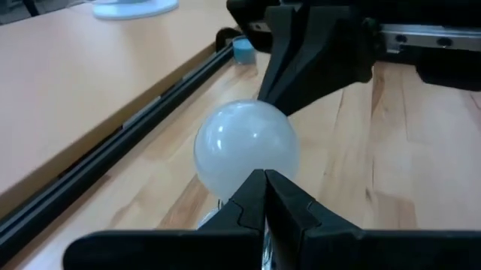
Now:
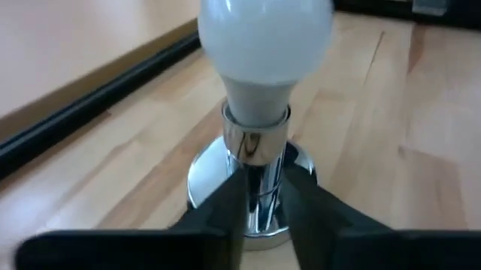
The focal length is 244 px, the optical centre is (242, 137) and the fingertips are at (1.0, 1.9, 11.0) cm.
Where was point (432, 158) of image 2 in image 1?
[394, 199]
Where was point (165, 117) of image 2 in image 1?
[160, 176]
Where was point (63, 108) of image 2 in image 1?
[70, 174]
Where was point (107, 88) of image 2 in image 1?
[108, 150]
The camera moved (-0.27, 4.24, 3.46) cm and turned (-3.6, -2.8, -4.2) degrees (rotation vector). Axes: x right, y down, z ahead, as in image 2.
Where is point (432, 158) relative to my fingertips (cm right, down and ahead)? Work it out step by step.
In image 1: (394, 199)
Lens distortion: small
With the camera's turn undone = (394, 199) rotated by (3.6, 2.8, 4.2) degrees = (404, 196)
Shift in y = 196 − 158 = 38 px
Pixels from centre = 196 − 137 = 59 px
Depth = (focal length × move down − pixels from centre × move ahead) / shift = (244 × 4.24 − 59 × 3.46) / 38 = (1034.56 − 204.14) / 38 = 830.42 / 38 = 21.9 cm
Right of the camera ≈ 17.3 cm
Down from the camera ≈ 1.9 cm
From the fingertips = (right, down, depth) − fingertips = (17.3, 1.9, 21.9) − (1.0, 1.9, 11.0) = (16.3, 0.0, 10.9) cm
Would the fingertips close on that exact spot? no
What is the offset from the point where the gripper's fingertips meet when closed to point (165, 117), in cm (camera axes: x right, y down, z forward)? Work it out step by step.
In image 1: (160, 176)
Lens distortion: small
With the camera's turn undone = (160, 176) rotated by (3.6, 2.8, 4.2) degrees = (172, 154)
Shift in y = 154 − 117 = 37 px
Pixels from centre = 154 − 137 = 17 px
Depth = (focal length × move down − pixels from centre × move ahead) / shift = (244 × 4.24 − 17 × 3.46) / 37 = (1034.56 − 58.82) / 37 = 975.74 / 37 = 26.4 cm
Right of the camera = (x − centre x) × depth / focal length = (165 − 242) × 26.4 / 244 = -8.3 cm
Down from the camera = (y − centre y) × depth / focal length = (117 − 137) × 26.4 / 244 = -2.2 cm
From the fingertips = (right, down, depth) − fingertips = (-8.3, -2.2, 26.4) − (1.0, 1.9, 11.0) = (-9.3, -4.1, 15.4) cm
Would the fingertips close on that exact spot? no
